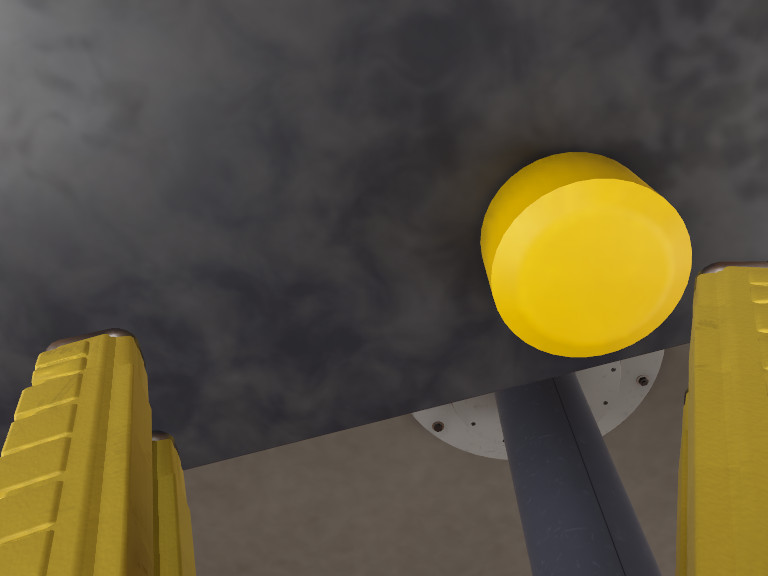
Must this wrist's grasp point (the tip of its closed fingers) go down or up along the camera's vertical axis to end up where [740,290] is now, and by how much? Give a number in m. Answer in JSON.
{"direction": "up", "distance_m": 0.020}

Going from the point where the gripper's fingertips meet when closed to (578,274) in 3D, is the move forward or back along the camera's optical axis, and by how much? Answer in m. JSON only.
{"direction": "forward", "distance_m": 0.143}

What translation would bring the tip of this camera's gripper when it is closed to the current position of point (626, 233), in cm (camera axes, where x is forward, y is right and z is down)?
(13.4, 10.4, -4.6)

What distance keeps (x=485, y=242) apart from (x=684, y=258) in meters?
0.10

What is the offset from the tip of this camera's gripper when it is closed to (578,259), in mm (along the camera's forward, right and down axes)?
(140, 84, -34)

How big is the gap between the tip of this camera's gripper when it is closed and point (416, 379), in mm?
252

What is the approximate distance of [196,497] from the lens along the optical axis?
4.822 ft

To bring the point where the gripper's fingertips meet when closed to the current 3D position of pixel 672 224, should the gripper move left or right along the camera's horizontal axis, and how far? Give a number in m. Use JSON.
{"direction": "right", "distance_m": 0.127}

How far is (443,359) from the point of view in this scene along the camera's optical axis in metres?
0.39

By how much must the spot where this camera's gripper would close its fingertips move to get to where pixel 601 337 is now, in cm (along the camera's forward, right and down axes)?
(15.9, 10.2, 0.4)

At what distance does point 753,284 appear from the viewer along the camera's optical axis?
0.12 meters

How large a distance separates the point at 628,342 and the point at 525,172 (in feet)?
0.34

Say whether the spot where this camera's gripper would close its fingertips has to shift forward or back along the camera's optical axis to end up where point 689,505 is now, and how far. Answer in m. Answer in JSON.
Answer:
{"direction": "back", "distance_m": 0.062}

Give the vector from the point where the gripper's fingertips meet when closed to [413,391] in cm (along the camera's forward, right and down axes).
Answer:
(25.3, 1.2, 4.7)

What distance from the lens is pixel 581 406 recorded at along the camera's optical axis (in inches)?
37.52

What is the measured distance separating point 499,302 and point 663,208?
0.09 meters

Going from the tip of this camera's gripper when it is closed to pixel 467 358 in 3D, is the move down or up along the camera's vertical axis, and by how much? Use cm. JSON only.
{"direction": "down", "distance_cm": 2.4}

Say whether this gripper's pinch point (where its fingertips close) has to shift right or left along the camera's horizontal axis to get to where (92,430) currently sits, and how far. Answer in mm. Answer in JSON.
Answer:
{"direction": "left", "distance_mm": 57}

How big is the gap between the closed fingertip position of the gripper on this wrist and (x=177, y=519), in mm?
60

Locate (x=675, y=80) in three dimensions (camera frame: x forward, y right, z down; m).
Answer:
(0.308, 0.148, -0.105)
